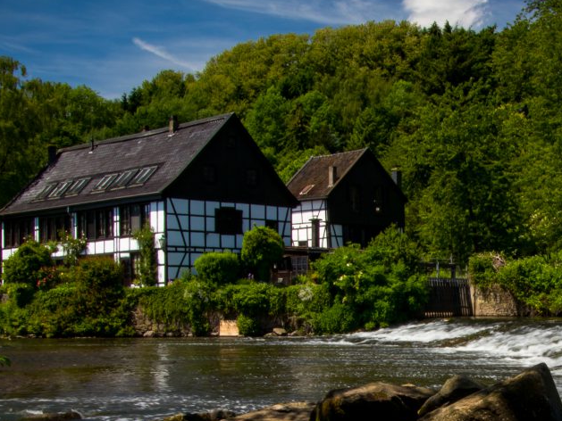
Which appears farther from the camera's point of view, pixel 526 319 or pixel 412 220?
pixel 412 220

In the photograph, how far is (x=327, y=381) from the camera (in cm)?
1613

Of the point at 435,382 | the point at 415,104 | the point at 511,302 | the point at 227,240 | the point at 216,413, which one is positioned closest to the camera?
the point at 216,413

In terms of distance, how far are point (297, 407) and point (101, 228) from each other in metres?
37.1

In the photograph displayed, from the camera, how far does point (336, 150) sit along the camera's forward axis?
2991 inches

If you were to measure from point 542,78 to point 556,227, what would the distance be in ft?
26.7

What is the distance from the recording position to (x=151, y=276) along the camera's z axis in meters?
41.7

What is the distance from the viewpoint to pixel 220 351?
25.0 metres

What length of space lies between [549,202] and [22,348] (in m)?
19.6

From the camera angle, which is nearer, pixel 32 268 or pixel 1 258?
pixel 32 268

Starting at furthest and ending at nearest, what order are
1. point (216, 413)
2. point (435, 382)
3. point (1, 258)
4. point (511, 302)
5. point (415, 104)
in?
point (415, 104)
point (1, 258)
point (511, 302)
point (435, 382)
point (216, 413)

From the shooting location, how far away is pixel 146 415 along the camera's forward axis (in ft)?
40.2

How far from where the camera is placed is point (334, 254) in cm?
3242

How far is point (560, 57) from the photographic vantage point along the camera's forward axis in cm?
3607

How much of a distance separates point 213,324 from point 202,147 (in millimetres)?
13371

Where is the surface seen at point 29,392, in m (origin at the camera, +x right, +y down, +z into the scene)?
(-4.40, 3.19, 15.09)

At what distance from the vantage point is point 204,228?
44696mm

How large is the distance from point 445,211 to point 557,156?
850 cm

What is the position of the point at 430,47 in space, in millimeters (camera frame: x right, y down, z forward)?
(12532, -13690, 73118)

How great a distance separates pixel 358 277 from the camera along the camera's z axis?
104 feet

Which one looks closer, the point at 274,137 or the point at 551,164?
the point at 551,164

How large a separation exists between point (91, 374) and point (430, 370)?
7207 mm

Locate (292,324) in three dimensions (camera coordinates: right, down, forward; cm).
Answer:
(44, 435, 3307)
